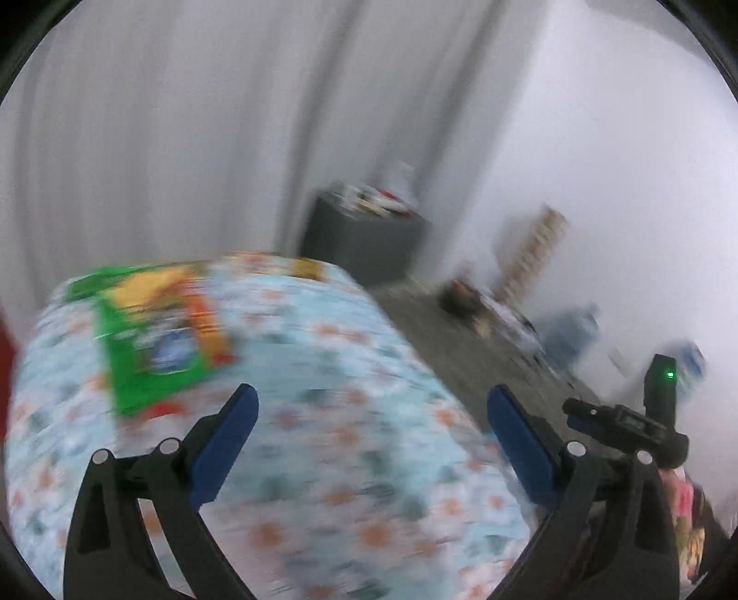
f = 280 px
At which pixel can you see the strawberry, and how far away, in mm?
This image doesn't seem to have a strawberry in it.
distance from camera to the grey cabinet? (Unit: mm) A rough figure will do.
Its depth is about 1213 mm.
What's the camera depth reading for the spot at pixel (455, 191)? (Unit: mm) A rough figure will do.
Approximately 1418 mm.
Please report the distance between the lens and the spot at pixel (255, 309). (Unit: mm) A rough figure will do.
366 mm.
